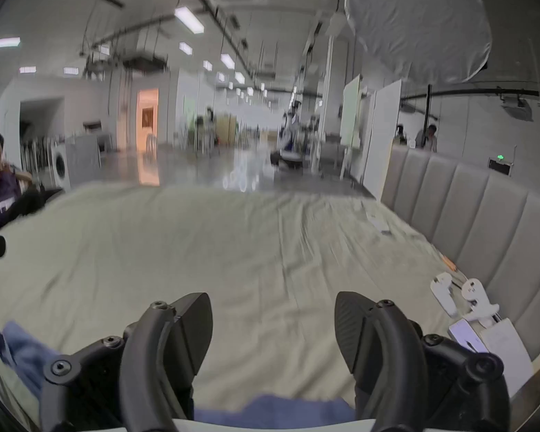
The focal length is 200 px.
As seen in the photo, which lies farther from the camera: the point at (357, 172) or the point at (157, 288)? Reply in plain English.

When the point at (357, 172) and the point at (157, 288) are compared by camera distance, the farther is the point at (357, 172).

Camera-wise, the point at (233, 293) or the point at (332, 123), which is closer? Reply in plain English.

Between the point at (233, 293) and the point at (332, 123), the lens is nearest to the point at (233, 293).

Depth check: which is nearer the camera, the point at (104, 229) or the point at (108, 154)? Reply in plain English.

Looking at the point at (104, 229) and the point at (108, 154), the camera sits closer to the point at (104, 229).

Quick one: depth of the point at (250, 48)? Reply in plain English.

Relative to the camera, the point at (250, 48) sits at a depth of 18.4 feet.

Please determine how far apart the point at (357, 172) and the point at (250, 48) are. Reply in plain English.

The straight-line distance between the point at (357, 172) and the point at (250, 48) is 20.9 feet.

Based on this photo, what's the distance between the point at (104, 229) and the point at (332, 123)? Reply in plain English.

The straight-line distance between the point at (104, 229) and the point at (332, 123) is 19.3 feet.

